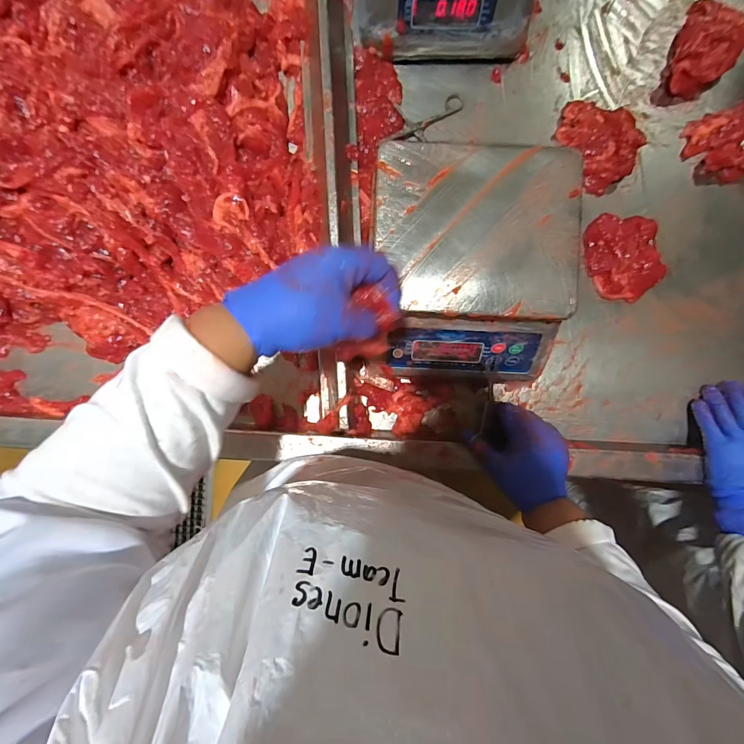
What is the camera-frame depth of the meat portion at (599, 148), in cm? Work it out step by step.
Edge pixels: (572, 101), (619, 182)
True size parallel to the image plane ≈ 12.8 cm
Apparent size = sqrt((619 - 572)^2 + (182 - 101)^2) = 94 px
Focal length ≈ 370 px
Distance = focal length * true size / apparent size = 370 * 12.8 / 94 = 50.4 cm
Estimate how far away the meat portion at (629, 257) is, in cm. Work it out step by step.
Edge pixels: (628, 217), (628, 302)
True size parallel to the image plane ≈ 11.6 cm
Apparent size = 302 - 217 = 85 px
Distance = focal length * true size / apparent size = 370 * 11.6 / 85 = 50.5 cm
